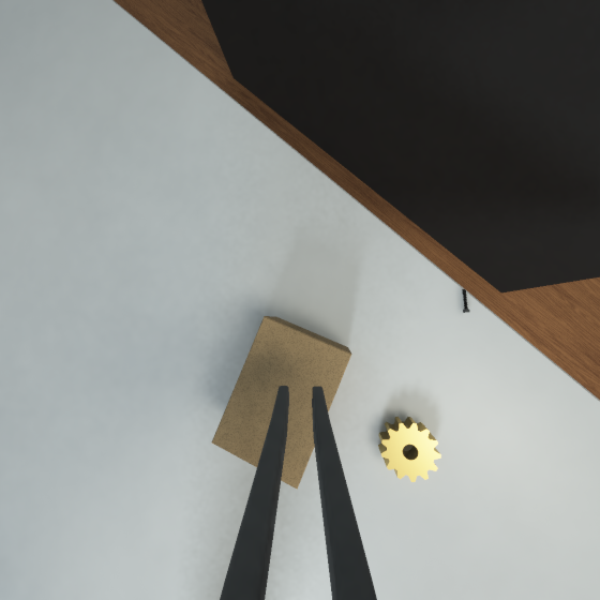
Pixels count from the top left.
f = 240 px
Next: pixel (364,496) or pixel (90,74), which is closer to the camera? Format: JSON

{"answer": "pixel (364,496)"}

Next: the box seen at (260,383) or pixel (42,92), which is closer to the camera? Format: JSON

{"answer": "box seen at (260,383)"}

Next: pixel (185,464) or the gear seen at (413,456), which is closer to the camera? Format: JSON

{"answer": "gear seen at (413,456)"}

